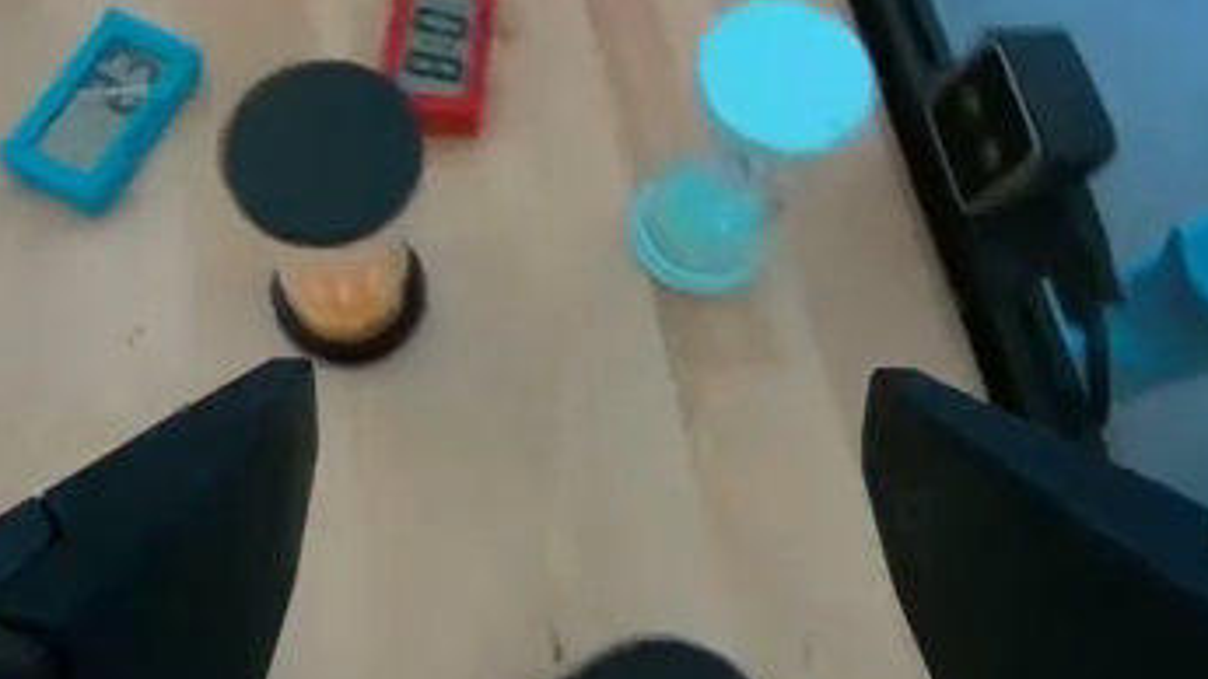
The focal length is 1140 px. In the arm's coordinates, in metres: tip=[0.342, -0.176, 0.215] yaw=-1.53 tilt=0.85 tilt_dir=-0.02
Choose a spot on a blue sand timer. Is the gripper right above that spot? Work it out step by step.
Blue sand timer: pixel (786, 75)
Where the gripper would land: (464, 675)
Gap right in the image: about 0.071 m
Gap up in the image: about 0.125 m
Image right, in the arm's axes = (cos(yaw), sin(yaw)) = (cos(-1.53), sin(-1.53)) = (0.041, -0.999)
Image up, in the arm's axes = (-sin(yaw), cos(yaw)) = (0.999, 0.041)
Move = gap right * image right + gap up * image up = 0.071 * (0.041, -0.999) + 0.125 * (0.999, 0.041) = (0.128, -0.066) m
Target = tip + move = (0.342, -0.176) + (0.128, -0.066) = (0.470, -0.242) m
Length of the move = sqrt(0.128^2 + (-0.066)^2) = 0.144 m
Lined up (within 0.02 m)? 0.144 >= 0.02, so no
